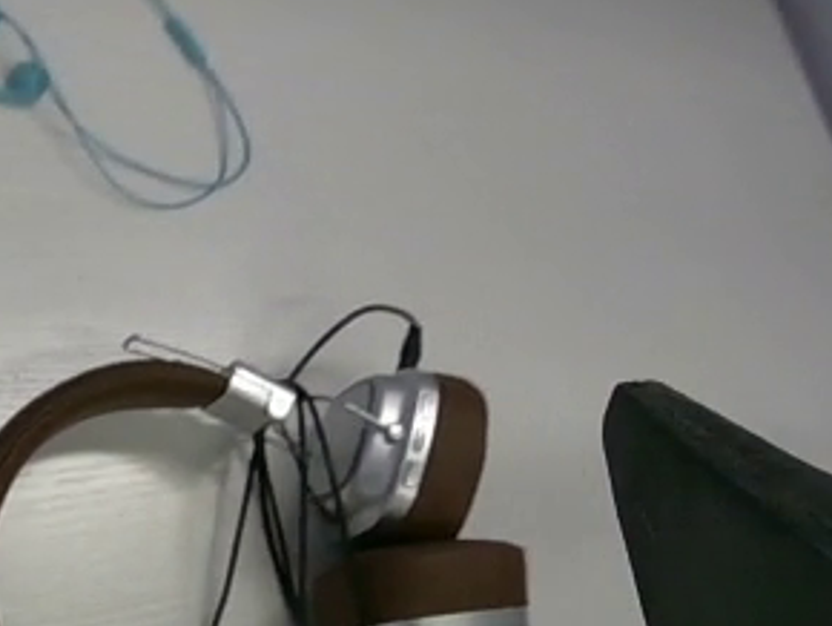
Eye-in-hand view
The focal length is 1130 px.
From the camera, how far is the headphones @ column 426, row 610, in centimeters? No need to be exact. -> Approx. 38 cm
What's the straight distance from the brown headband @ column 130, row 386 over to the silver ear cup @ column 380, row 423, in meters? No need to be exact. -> Approx. 0.09 m
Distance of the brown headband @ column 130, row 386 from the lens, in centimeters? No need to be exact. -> Approx. 39 cm
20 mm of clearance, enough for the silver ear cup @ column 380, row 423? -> No
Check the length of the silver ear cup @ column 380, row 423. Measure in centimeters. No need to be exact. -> Approx. 6 cm
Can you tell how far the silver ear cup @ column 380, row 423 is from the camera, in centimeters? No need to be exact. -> Approx. 41 cm
